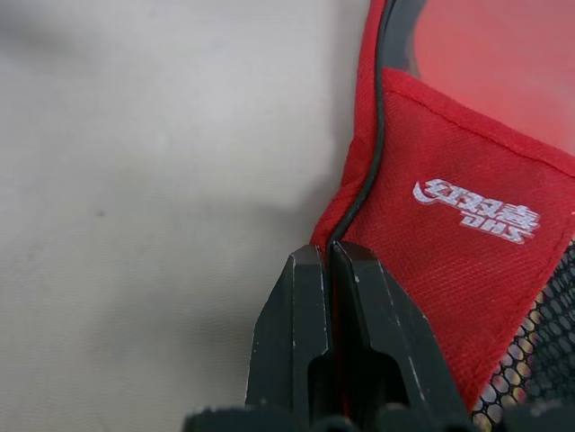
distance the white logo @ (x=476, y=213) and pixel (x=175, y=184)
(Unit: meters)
0.093 m
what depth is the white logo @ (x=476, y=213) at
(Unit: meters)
0.104 m
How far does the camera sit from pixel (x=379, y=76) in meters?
0.126 m
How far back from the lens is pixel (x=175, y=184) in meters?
0.113 m
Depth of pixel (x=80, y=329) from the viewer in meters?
0.096 m
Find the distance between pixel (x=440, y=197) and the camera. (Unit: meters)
0.106 m
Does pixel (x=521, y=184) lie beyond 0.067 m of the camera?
yep
